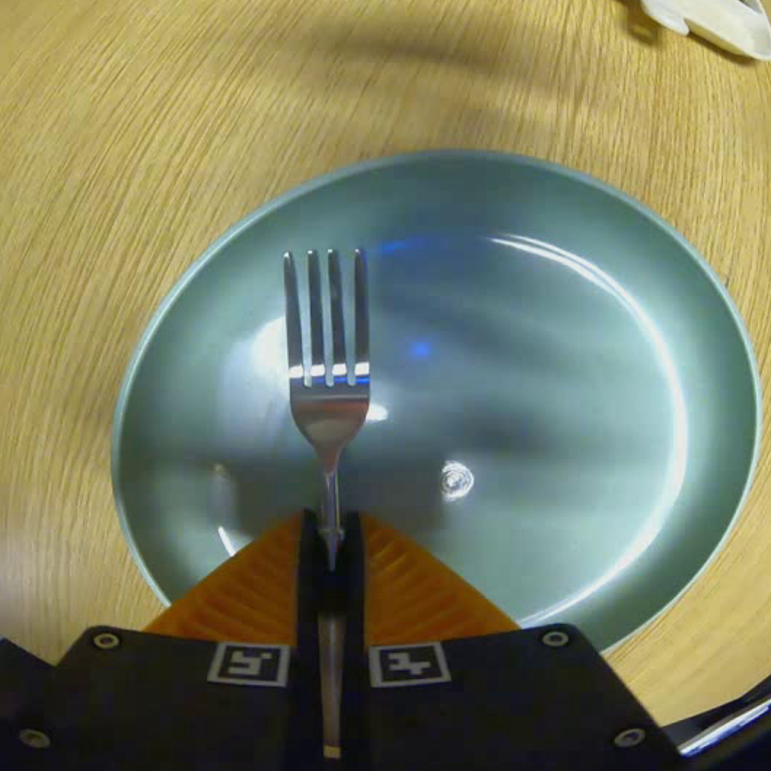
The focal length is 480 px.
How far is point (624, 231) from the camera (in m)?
0.126
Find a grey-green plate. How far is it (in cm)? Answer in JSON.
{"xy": [553, 451], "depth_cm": 14.5}
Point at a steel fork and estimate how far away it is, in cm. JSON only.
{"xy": [327, 378], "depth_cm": 14.4}
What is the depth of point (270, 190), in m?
0.163
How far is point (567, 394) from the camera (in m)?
0.145
